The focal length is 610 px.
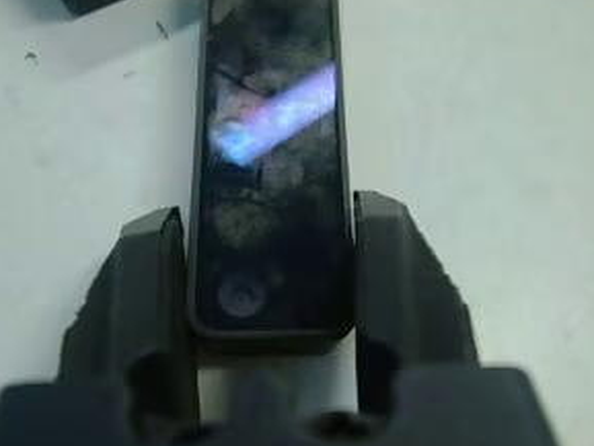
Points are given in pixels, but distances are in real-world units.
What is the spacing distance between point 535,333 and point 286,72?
71 millimetres

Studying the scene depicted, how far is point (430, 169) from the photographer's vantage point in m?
0.13

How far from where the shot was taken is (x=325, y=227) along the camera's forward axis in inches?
4.23

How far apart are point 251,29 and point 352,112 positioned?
0.03 metres

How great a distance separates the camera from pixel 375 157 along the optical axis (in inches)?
5.20

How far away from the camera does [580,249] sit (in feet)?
0.43

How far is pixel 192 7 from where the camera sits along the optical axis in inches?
5.46

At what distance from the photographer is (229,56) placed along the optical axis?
11.9 cm

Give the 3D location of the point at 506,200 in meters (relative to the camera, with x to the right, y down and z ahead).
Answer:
(0.045, -0.005, 0.134)

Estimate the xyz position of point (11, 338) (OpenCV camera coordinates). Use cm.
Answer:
(-4.8, 1.9, 10.1)

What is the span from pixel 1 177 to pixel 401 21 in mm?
98

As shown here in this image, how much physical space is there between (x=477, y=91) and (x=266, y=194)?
0.07 meters

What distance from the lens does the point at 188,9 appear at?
0.453 feet

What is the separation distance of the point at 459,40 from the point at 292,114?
5.9cm

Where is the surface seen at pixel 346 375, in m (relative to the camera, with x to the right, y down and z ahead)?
(0.009, 0.028, 0.113)

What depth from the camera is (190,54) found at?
133mm

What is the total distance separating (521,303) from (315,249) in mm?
48

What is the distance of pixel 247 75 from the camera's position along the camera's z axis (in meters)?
0.12
